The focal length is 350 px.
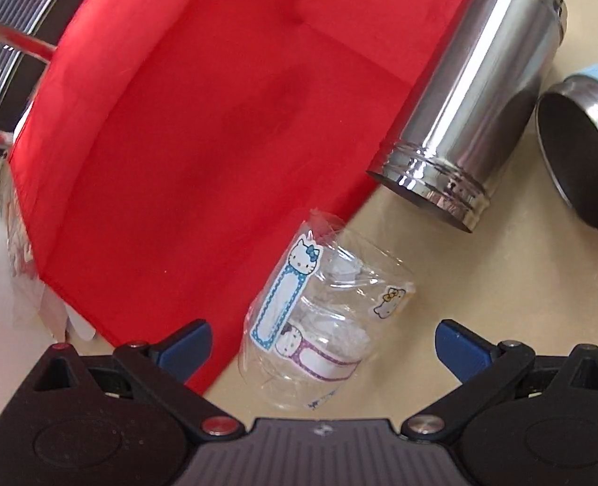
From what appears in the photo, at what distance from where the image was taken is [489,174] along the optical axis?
137mm

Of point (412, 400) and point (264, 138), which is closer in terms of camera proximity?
point (412, 400)

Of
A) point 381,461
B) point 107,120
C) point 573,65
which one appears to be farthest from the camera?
point 107,120

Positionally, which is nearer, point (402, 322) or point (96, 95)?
point (402, 322)

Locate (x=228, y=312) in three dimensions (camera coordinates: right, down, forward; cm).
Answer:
(-4.7, 4.6, 23.0)

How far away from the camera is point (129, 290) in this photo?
0.251 m

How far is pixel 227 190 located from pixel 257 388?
12.5 cm

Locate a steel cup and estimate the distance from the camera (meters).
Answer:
[472, 97], 0.130 meters

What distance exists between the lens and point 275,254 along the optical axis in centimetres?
21.9

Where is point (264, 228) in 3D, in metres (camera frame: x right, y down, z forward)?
(-0.021, -0.009, 0.221)

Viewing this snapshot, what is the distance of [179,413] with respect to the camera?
6.5 centimetres

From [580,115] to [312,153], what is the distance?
153 millimetres

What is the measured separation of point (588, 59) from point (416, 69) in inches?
4.93

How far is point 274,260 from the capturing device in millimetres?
219

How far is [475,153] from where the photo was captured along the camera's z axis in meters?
0.132

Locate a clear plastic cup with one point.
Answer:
(322,323)

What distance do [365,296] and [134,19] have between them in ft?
0.918

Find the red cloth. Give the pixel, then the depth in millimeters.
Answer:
(214, 78), 215 millimeters

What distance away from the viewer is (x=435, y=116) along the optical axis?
13.7 centimetres

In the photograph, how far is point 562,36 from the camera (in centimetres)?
12.2
